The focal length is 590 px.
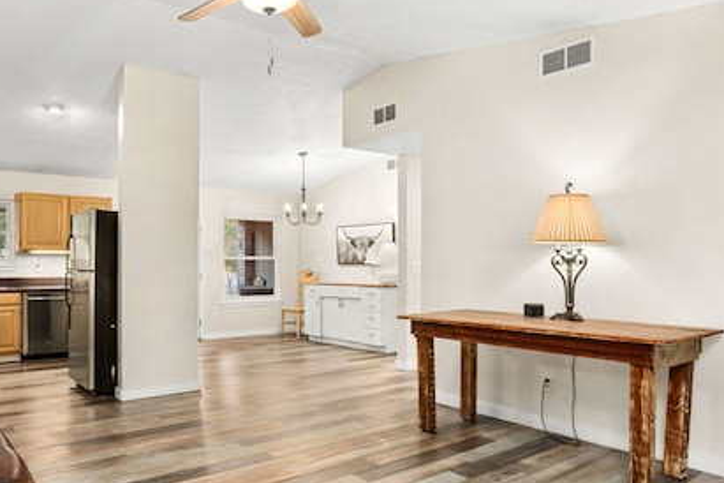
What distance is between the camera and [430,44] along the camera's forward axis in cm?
444

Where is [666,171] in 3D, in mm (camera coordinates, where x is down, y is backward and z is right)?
(-376, -3546, 1656)

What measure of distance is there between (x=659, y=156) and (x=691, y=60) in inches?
20.0

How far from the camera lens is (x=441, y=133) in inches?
184

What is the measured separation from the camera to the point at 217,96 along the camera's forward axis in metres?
5.42

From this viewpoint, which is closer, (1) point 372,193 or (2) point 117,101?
(2) point 117,101

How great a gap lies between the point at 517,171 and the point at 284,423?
2.34 meters

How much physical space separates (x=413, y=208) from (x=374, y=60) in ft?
6.20

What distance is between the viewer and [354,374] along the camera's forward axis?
5840 millimetres

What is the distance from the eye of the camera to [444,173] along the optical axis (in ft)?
15.2

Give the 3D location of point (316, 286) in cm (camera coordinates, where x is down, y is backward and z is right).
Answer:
(64, -826, -67)

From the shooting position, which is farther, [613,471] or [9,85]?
[9,85]

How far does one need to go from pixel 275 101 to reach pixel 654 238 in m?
3.56

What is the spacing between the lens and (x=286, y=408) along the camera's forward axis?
4.41m

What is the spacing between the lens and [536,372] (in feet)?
13.4

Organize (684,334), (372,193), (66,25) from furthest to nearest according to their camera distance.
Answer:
1. (372,193)
2. (66,25)
3. (684,334)

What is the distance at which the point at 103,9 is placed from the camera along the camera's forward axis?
3747 millimetres

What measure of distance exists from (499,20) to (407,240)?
2.80m

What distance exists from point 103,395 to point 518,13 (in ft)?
13.4

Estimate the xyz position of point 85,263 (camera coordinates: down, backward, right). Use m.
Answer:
(0.18, -4.71, -2.33)

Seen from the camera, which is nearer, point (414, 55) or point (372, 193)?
point (414, 55)

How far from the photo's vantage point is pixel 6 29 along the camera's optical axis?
150 inches

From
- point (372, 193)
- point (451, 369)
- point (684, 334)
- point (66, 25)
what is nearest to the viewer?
point (684, 334)
